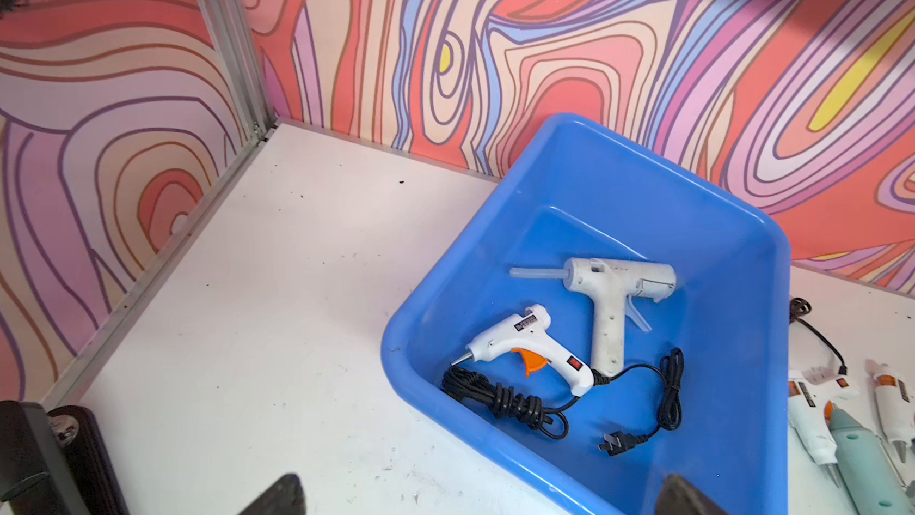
Which gripper side, left or right, should face the handle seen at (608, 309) for a sideways push, as the camera sees it? Return JSON.
=> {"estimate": "right"}
Fill the blank with left or right so the sentence is incorrect for the camera view: 'The gripper is not to the ___ of the handle.'
Return JSON.
=> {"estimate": "left"}
